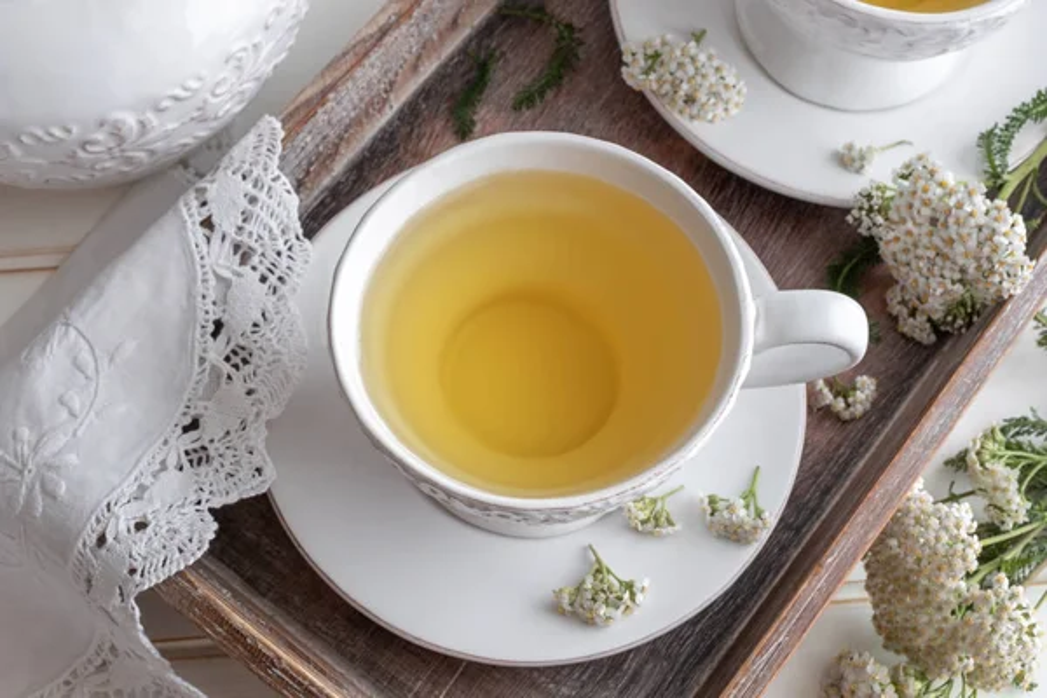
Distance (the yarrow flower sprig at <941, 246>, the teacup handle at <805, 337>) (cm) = 8.5
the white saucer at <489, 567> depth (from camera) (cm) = 55.0
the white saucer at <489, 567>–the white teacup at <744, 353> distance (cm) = 9.5
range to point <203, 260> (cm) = 55.4
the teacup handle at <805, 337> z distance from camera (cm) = 50.8
